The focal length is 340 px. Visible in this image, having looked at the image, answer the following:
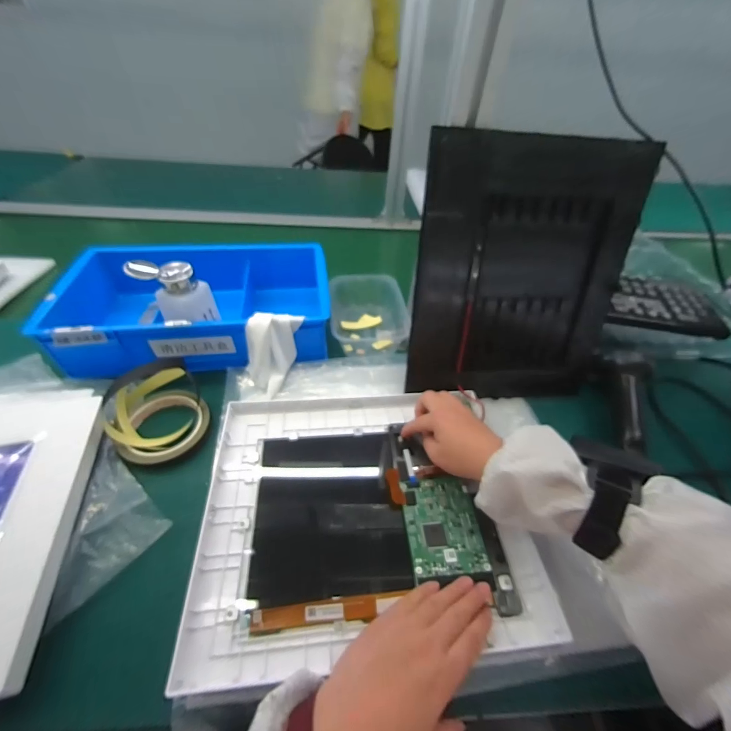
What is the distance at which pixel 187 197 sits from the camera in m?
1.337

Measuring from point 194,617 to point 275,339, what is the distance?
28.7cm

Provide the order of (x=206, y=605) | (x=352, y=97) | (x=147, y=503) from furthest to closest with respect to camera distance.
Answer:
(x=352, y=97) → (x=147, y=503) → (x=206, y=605)

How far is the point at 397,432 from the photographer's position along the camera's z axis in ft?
1.326

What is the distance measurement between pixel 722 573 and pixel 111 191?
160.0 centimetres

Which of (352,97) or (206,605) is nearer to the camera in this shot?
(206,605)

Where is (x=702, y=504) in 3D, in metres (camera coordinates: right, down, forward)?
(0.236, 0.097, 0.236)

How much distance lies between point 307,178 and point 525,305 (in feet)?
4.967

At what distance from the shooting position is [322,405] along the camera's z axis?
42.9 centimetres

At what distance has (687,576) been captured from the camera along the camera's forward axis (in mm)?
216

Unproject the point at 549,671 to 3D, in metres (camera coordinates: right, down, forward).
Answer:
(0.146, 0.243, 0.269)

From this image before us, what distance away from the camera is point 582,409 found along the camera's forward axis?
44.0 centimetres

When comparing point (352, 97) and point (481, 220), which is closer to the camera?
point (481, 220)

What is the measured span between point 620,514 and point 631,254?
2.350 feet

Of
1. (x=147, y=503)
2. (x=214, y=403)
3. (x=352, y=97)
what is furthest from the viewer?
(x=352, y=97)

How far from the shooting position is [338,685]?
0.749 ft

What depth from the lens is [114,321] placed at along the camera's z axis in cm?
57.1

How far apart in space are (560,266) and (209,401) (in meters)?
0.453

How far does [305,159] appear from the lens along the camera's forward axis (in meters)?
1.858

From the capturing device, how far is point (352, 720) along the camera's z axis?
0.212 m

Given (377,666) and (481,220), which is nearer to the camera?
(377,666)

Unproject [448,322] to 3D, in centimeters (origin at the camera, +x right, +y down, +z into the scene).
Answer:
(9.9, -5.1, 40.3)

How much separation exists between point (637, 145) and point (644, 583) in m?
0.389
